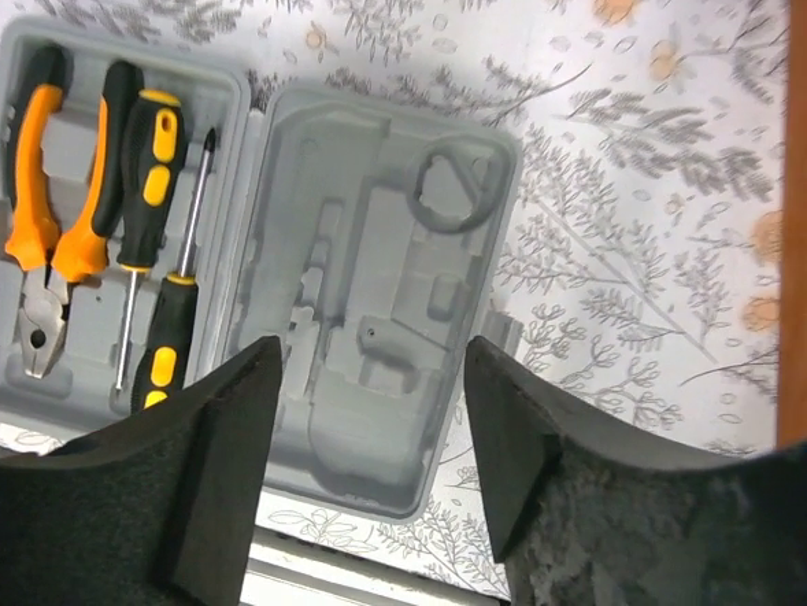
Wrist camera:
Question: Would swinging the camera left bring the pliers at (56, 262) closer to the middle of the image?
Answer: Yes.

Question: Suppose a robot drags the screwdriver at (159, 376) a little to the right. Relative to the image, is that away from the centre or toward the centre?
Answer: Toward the centre.

